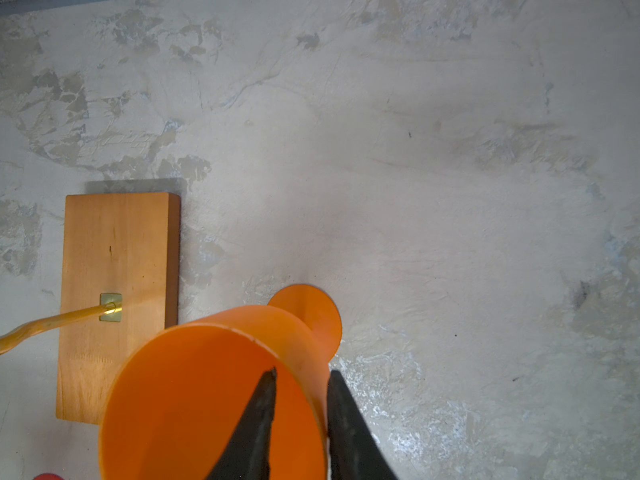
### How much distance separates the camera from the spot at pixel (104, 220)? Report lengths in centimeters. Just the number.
25.6

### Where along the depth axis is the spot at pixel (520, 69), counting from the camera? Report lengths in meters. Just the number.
0.242

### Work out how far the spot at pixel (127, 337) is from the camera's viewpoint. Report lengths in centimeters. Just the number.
24.9

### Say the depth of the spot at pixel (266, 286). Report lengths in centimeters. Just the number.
25.8

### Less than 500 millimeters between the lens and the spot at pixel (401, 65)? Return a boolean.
true

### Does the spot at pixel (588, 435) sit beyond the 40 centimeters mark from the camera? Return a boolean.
false

